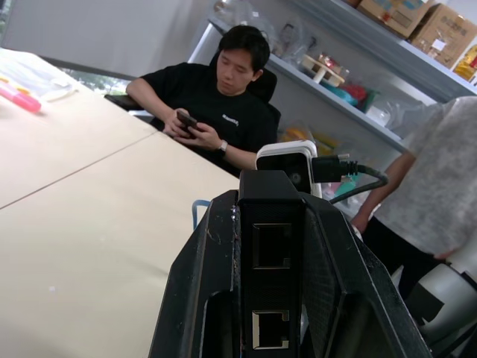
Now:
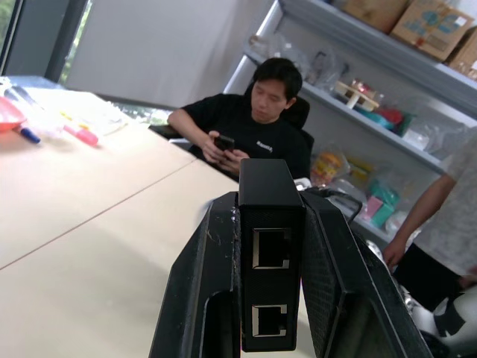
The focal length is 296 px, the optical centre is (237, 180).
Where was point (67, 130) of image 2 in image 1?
[1, 94]
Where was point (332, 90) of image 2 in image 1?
[299, 64]
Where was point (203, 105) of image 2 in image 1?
[164, 75]
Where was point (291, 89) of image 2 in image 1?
[258, 60]
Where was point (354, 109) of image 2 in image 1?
[320, 84]
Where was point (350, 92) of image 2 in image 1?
[317, 67]
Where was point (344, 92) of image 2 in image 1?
[311, 67]
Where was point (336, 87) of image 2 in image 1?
[303, 61]
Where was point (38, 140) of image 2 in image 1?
out of view
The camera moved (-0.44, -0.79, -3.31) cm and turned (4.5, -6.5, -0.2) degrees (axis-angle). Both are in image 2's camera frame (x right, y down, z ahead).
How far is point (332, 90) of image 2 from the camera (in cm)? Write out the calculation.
In image 1: (299, 64)
Lens distortion: small
With the camera's turn undone = (299, 64) rotated by (-4.5, 6.5, 0.2) degrees = (333, 87)
Disparity in y = 87 - 90 = -3 px, too small to triangulate
Depth by eye ~ 164.7 cm
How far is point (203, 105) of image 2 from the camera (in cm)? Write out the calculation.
In image 1: (164, 75)
Lens distortion: small
With the camera's turn undone = (164, 75) rotated by (-4.5, 6.5, 0.2) degrees = (200, 102)
Disparity in x = 200 - 203 = -3 px, too small to triangulate
Depth by eye ~ 130.0 cm
